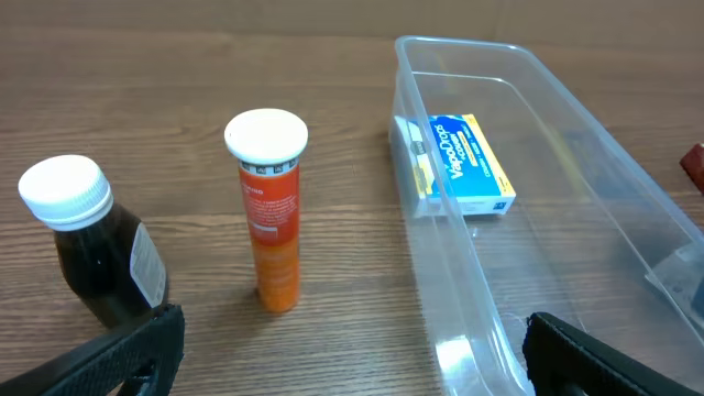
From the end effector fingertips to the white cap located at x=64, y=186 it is 5 in.
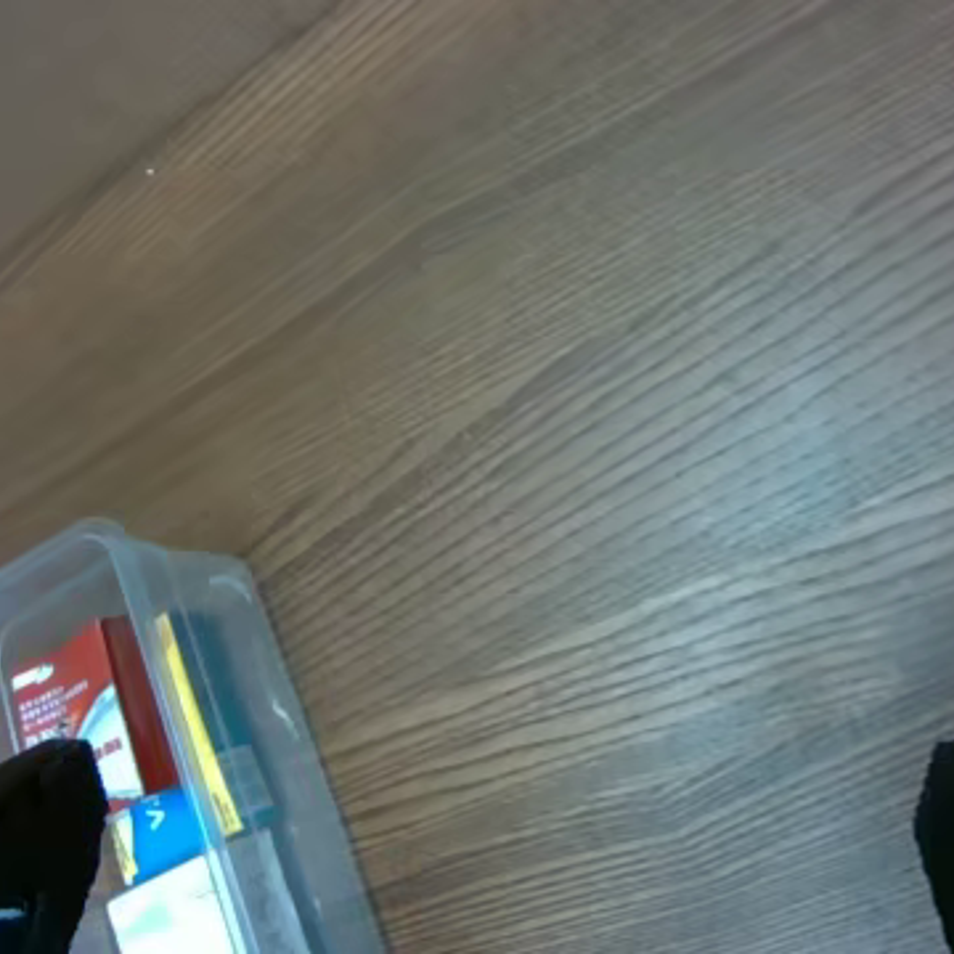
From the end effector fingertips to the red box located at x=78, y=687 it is 15 in.
